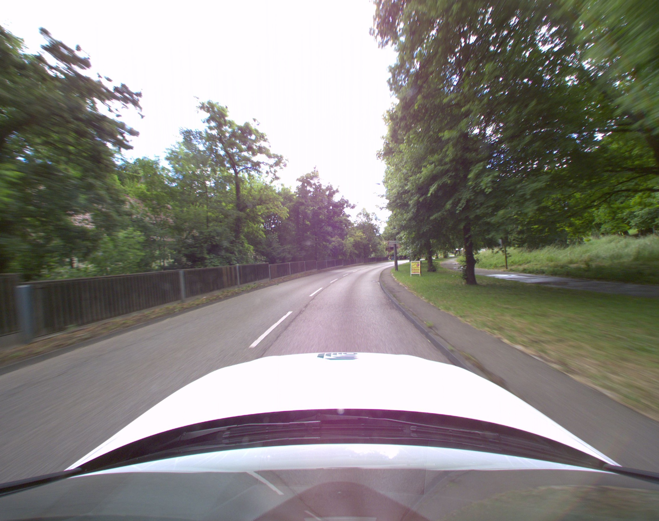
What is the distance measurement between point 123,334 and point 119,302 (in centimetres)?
107

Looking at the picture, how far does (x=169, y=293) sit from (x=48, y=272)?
718cm

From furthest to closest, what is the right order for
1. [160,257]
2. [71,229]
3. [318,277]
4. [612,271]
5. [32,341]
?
[318,277], [160,257], [612,271], [71,229], [32,341]

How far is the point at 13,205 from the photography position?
5.09 metres

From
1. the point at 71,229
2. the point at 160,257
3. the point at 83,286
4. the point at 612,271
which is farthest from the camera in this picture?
the point at 160,257

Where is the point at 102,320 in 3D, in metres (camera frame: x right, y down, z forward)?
(-5.25, 1.37, 5.58)

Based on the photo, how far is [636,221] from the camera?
82.9 feet

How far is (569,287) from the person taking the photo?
993cm

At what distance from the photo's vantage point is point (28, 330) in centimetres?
430

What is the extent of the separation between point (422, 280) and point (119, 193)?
41.7ft

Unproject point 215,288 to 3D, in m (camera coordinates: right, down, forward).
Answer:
(-4.92, 1.19, 10.25)

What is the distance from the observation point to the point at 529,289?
9.27 meters

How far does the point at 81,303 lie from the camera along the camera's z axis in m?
5.17

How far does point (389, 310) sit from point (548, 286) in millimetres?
8133

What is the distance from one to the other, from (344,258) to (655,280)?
3920cm

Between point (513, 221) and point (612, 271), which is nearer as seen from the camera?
point (513, 221)

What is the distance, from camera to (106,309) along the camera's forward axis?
566 cm

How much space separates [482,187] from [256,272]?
11694 mm

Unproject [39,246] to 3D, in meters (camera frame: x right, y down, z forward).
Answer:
(-7.56, -0.31, 6.32)

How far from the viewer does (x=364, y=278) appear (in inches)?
750

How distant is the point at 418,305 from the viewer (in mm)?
7286

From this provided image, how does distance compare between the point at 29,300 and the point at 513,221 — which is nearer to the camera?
the point at 29,300

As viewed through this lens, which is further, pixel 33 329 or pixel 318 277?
pixel 318 277
